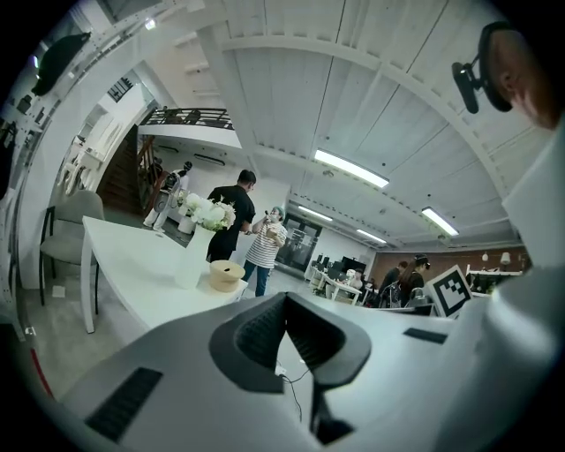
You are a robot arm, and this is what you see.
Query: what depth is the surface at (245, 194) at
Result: 137.1 cm
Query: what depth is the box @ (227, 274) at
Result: 51.7 cm
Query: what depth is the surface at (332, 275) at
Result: 304.0 cm
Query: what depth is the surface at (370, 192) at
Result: 251.1 cm
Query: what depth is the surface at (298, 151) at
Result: 241.4 cm
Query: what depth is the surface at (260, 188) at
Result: 373.2 cm
